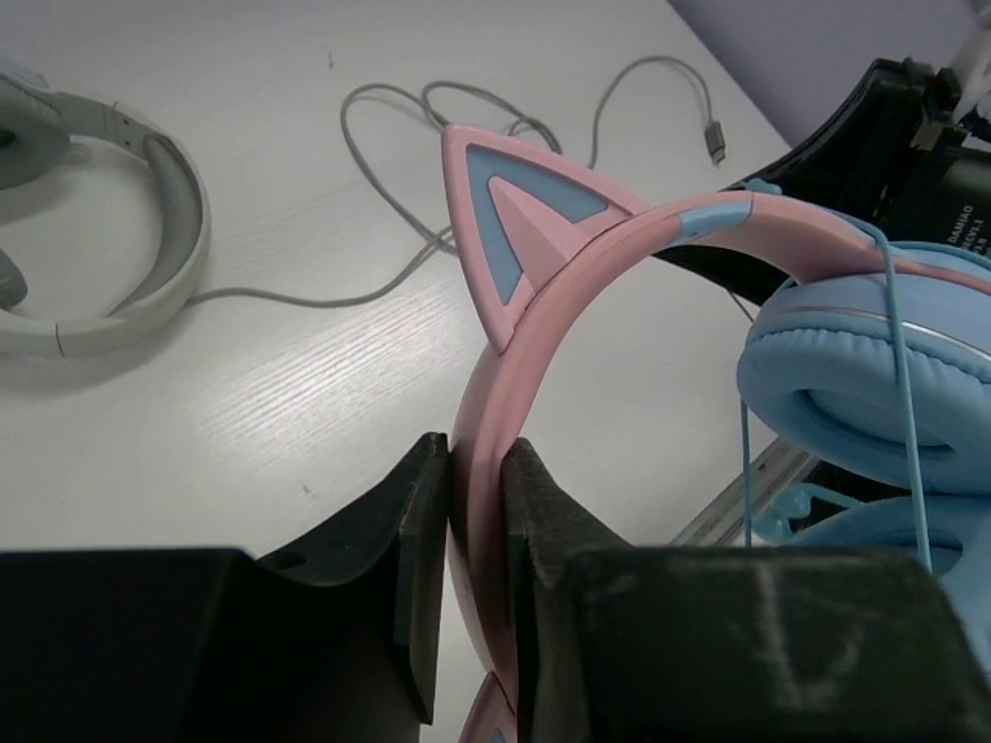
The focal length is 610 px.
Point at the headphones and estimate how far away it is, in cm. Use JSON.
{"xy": [39, 116], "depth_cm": 36.9}
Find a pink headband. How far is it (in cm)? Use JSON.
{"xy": [569, 256], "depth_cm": 14.1}
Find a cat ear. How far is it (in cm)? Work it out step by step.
Location: (528, 208)
Edge pixels: (443, 147), (562, 267)
Size in pixels = sqrt((562 - 443)^2 + (267 - 147)^2) = 169 px
Real size: about 3.9 cm
Distance from the camera = focal length * real size / size in pixels = 610 * 3.9 / 169 = 14.1 cm
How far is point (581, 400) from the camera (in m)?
0.496
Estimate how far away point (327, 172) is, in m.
0.495
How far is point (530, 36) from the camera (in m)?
0.635
